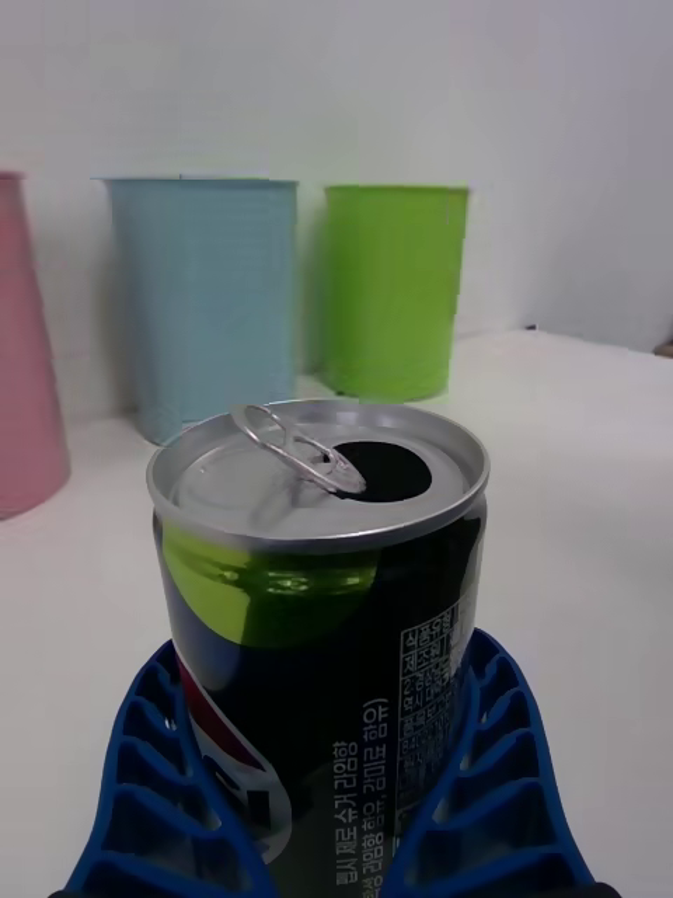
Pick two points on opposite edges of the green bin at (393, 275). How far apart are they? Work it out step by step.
True span ≈ 14.5 cm
Edge pixels: (327, 292), (458, 295)
Apparent span = √((458 − 327)² + (295 − 292)²) = 131 px
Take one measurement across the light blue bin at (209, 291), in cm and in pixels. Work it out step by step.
True span ≈ 14.3 cm
Edge pixels: (126, 311), (293, 311)
Apparent span = 293 − 126 = 167 px
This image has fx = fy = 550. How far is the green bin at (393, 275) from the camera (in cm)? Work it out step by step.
Distance from the camera = focal length × true span ÷ apparent span = 550 × 14.5 ÷ 131 = 60.9 cm
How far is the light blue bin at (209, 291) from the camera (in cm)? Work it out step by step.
Distance from the camera = focal length × true span ÷ apparent span = 550 × 14.3 ÷ 167 = 47.1 cm
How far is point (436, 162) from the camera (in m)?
0.731
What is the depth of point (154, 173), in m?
0.523
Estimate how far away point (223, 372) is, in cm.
46.6
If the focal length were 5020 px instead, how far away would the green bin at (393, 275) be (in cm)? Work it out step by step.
Distance from the camera = focal length × true span ÷ apparent span = 5020 × 14.5 ÷ 131 = 555.6 cm
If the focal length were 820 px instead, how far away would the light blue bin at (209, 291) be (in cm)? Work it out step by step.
Distance from the camera = focal length × true span ÷ apparent span = 820 × 14.3 ÷ 167 = 70.2 cm
